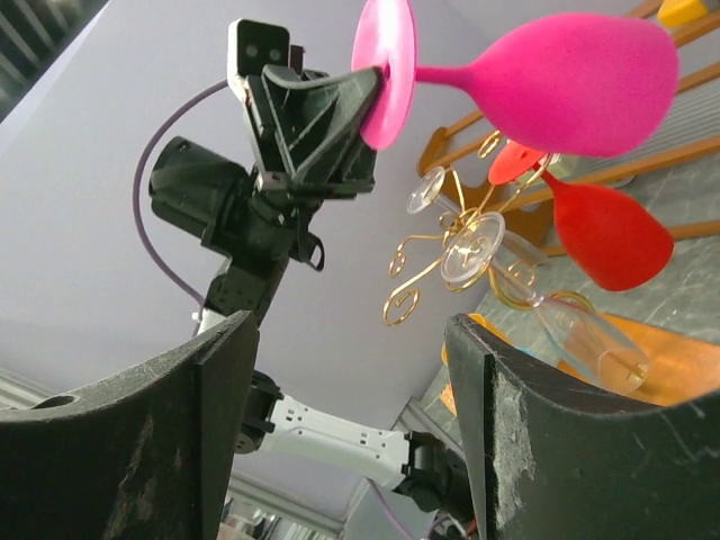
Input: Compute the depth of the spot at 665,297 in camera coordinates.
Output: 589 mm
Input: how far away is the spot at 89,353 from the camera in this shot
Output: 760 mm
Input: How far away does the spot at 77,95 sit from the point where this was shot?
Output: 719 mm
